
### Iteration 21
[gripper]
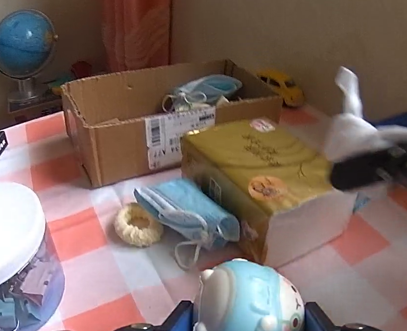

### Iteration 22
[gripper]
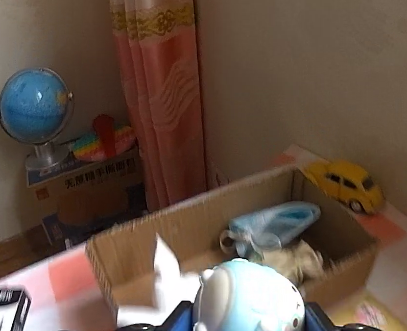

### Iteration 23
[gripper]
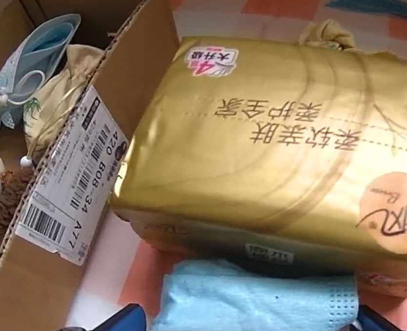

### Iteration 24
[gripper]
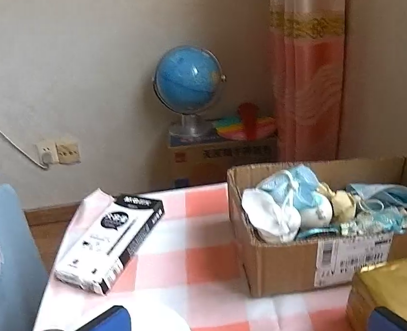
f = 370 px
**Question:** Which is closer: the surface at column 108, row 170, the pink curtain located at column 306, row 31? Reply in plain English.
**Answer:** It looks like the pink curtain located at column 306, row 31 is nearer.

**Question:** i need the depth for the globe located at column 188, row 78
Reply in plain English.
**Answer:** Roughly 103.3 cm from the viewpoint.

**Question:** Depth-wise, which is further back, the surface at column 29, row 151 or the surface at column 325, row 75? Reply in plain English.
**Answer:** I'd go with the surface at column 29, row 151.

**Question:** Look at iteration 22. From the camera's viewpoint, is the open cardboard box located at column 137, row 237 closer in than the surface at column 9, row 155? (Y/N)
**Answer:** Y.

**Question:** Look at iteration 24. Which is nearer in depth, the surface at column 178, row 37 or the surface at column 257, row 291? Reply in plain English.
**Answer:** The surface at column 257, row 291, by the look of it.

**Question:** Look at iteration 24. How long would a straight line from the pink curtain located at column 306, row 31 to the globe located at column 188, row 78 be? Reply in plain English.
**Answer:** 37.5 cm or so.

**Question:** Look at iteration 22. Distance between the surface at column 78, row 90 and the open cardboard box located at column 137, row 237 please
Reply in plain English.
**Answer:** About 89.0 cm, straight-line.

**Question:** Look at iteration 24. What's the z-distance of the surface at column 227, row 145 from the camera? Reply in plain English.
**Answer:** It's about 108.0 cm away.

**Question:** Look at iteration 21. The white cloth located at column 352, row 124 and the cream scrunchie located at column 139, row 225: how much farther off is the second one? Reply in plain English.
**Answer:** 10.6 cm.

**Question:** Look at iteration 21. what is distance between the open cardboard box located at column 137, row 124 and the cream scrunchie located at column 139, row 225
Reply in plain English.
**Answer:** ~9.3 cm

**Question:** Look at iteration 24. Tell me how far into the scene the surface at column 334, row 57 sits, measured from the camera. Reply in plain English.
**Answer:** Depth: 82.9 cm.

